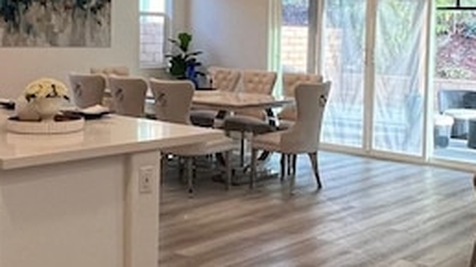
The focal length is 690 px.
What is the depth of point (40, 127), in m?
3.135
